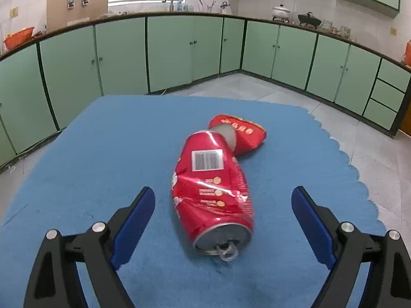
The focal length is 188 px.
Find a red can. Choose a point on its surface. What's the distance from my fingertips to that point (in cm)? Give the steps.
Where the fingertips would meet: at (224, 188), depth ≈ 13.1 cm
Red can: at (212, 187), depth ≈ 18.1 cm
Forward = object depth − fingertip depth = 18.1 − 13.1 = 5.0 cm
Right of the fingertips ≈ -1.2 cm
Down from the fingertips ≈ 1.2 cm
Straight-line distance = √(forward² + right² + down²) = √(5.0² + (-1.2)² + 1.2²) = 5.3 cm
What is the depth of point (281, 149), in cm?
29.4
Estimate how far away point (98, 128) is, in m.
0.30
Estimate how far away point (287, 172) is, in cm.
25.2
